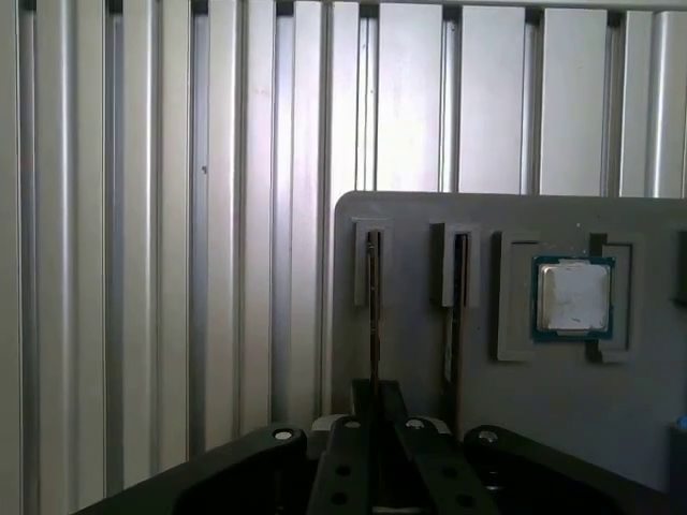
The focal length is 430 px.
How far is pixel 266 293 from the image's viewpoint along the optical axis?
201mm

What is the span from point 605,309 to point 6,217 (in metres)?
0.277

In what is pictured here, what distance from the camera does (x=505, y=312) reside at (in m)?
0.185

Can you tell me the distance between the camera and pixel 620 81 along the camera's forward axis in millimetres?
200

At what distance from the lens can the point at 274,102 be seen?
0.649 feet

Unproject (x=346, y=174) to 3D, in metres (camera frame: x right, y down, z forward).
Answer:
(0.001, -0.041, 0.199)

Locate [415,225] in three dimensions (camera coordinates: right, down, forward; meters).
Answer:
(0.032, -0.017, 0.192)

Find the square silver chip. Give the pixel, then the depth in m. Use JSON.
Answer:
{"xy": [574, 295], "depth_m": 0.183}

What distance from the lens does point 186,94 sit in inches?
7.76

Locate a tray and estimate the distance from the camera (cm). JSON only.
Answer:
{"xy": [429, 215], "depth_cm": 19.2}

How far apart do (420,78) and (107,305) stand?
183mm

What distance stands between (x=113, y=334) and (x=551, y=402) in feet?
0.687

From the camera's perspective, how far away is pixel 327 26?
19.8 cm

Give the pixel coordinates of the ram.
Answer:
(373,291)

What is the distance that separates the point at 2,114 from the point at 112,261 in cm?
8.5

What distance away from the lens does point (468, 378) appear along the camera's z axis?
0.643ft

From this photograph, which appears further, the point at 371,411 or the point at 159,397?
the point at 159,397

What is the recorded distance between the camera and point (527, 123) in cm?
20.0

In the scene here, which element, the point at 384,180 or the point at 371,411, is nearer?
the point at 371,411

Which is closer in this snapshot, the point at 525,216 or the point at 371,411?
the point at 371,411
